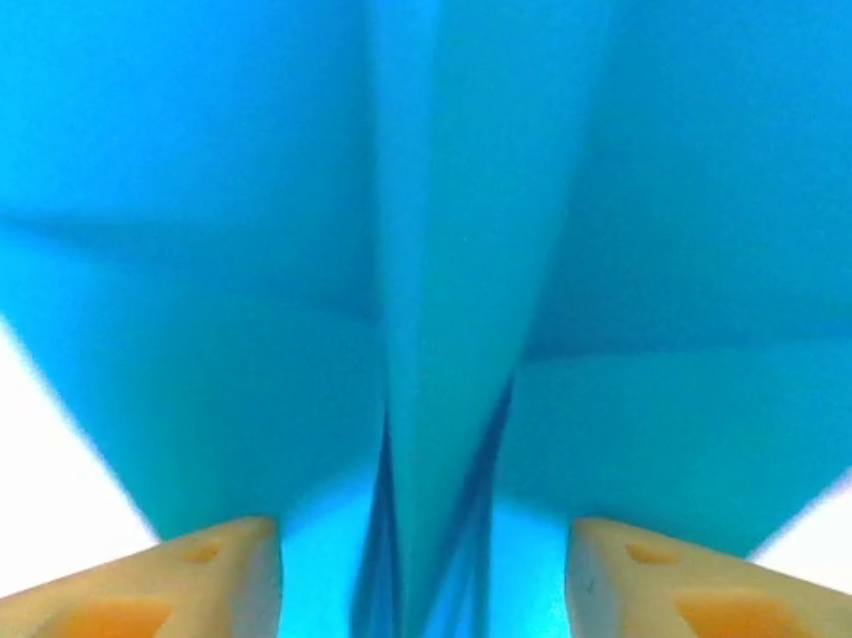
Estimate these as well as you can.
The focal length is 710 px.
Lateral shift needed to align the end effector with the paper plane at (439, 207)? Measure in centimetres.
0.2 centimeters to the right
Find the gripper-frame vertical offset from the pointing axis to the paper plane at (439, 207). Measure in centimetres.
4.2 centimeters up
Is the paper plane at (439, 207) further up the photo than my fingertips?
Yes
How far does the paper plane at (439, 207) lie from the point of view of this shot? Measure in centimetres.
Approx. 9.0 centimeters
